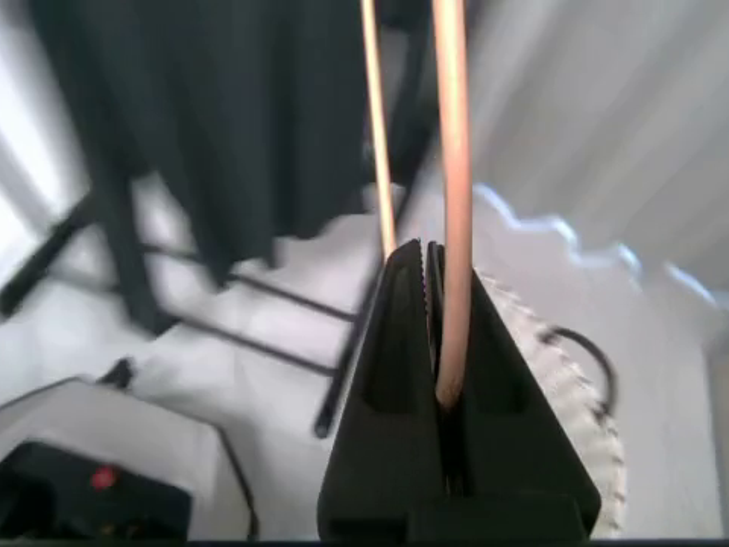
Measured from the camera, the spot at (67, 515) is 69.3 cm away.
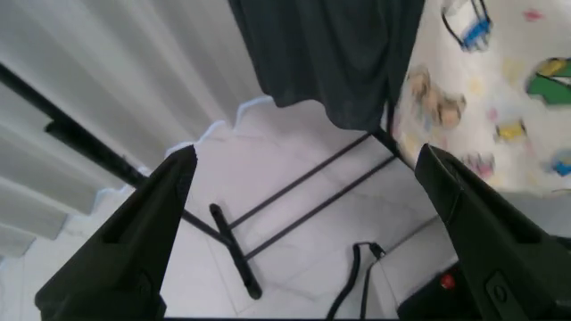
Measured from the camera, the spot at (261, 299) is 97.6 cm away.
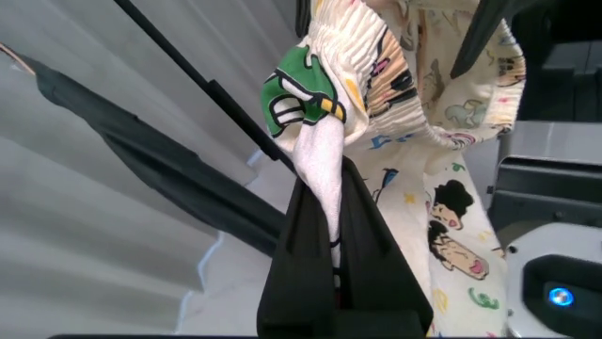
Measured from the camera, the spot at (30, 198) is 90.9 cm away.
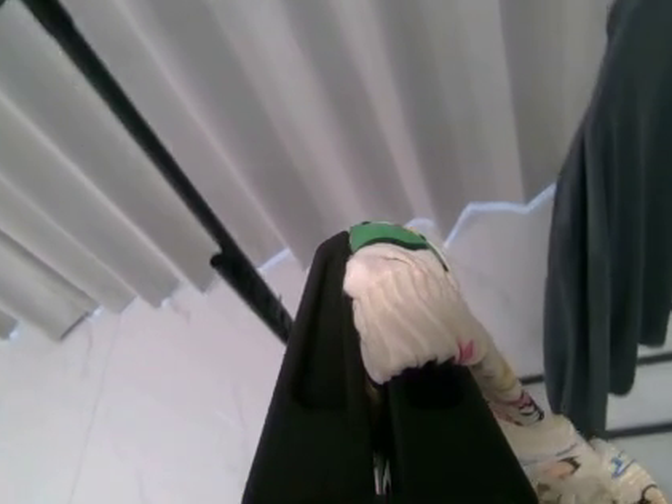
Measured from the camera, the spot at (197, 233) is 154.1 cm away.
